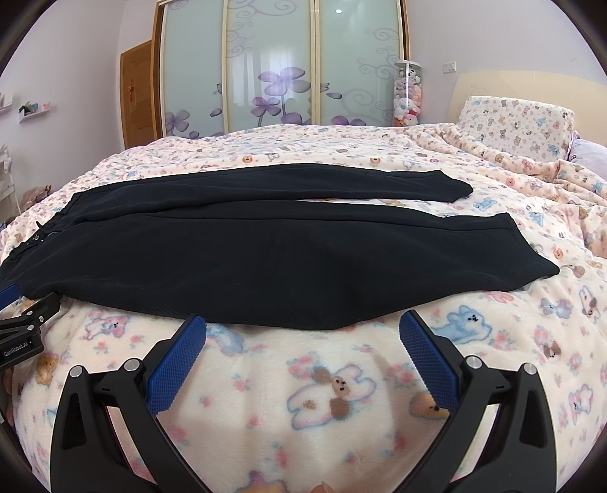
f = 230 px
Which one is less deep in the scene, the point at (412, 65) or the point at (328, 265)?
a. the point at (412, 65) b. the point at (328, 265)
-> b
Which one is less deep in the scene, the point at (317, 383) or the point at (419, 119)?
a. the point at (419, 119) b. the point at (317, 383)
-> b
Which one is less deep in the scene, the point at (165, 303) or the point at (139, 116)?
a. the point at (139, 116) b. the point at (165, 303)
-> b
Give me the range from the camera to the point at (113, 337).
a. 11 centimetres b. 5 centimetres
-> a
